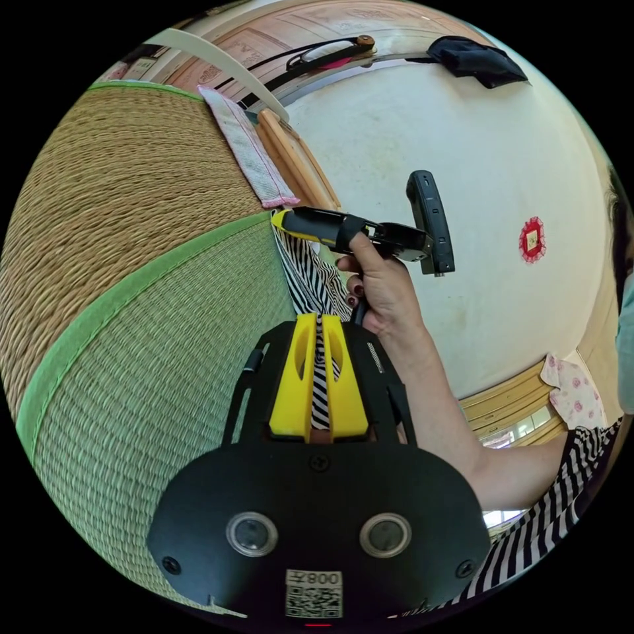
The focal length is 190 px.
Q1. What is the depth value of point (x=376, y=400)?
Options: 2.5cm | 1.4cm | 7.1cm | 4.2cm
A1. 7.1cm

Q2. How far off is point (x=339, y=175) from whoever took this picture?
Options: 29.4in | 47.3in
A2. 29.4in

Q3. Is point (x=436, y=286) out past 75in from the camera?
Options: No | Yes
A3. No

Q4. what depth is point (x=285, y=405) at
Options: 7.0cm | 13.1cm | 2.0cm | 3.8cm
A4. 7.0cm

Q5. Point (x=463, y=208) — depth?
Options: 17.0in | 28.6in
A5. 28.6in

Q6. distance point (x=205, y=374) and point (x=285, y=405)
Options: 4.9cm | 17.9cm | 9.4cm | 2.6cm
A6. 9.4cm

